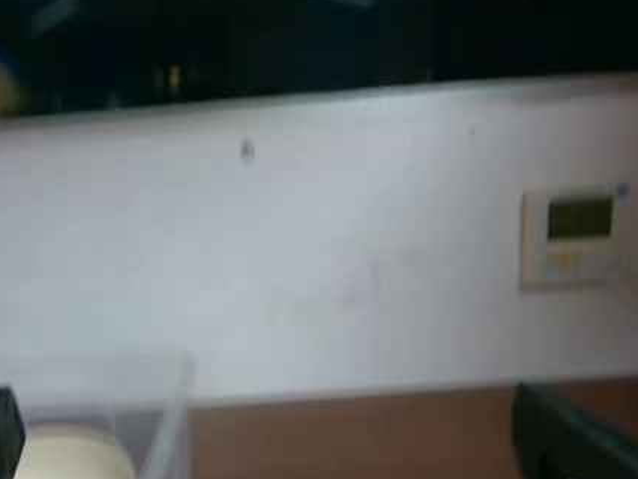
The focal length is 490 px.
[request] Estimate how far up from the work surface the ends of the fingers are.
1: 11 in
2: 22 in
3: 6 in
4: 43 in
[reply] 1
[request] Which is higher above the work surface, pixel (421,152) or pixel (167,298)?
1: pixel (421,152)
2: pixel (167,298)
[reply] 1
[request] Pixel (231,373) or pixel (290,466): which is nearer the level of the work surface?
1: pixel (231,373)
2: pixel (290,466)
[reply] 2
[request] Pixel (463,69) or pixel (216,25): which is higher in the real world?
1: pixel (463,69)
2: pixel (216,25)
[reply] 2
